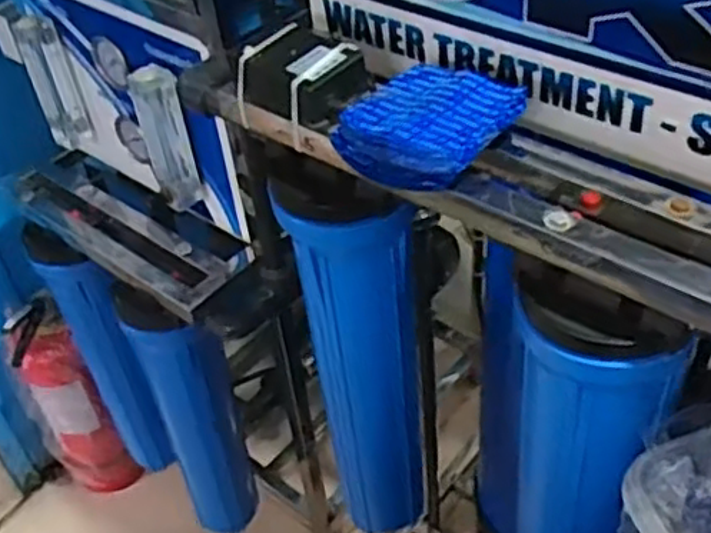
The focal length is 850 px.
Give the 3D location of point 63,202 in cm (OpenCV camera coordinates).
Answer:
(-38.6, -8.5, 112.6)

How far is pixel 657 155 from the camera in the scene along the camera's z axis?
0.593m

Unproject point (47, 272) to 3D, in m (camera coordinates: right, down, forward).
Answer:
(-0.426, 0.008, 1.180)

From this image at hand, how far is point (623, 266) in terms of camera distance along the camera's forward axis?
52.1cm

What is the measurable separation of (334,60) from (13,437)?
116.2cm

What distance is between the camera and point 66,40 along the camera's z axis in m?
1.016

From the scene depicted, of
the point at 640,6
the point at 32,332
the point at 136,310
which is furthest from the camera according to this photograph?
the point at 32,332

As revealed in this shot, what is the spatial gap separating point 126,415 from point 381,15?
945mm

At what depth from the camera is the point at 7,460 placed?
1538 mm

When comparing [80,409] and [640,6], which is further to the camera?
[80,409]

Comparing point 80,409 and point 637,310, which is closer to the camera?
point 637,310

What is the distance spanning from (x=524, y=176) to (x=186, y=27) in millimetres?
408

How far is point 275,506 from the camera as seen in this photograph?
1.540m

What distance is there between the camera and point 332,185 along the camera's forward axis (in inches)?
26.08

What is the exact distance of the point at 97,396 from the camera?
55.86 inches

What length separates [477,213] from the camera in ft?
1.851

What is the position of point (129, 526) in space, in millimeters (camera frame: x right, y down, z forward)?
(-436, 502, 1644)

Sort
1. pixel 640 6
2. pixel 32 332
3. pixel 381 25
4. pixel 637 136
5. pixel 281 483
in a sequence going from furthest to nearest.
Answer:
1. pixel 281 483
2. pixel 32 332
3. pixel 381 25
4. pixel 637 136
5. pixel 640 6

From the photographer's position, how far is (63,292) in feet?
3.928

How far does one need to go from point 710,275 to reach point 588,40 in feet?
0.610

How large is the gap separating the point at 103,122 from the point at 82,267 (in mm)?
203

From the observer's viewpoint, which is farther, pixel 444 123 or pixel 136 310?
pixel 136 310

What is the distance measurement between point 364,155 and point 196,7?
1.070 feet
